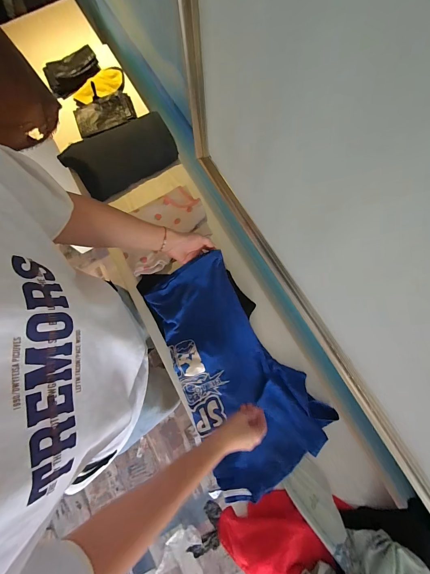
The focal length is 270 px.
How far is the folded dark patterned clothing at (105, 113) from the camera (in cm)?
100.1
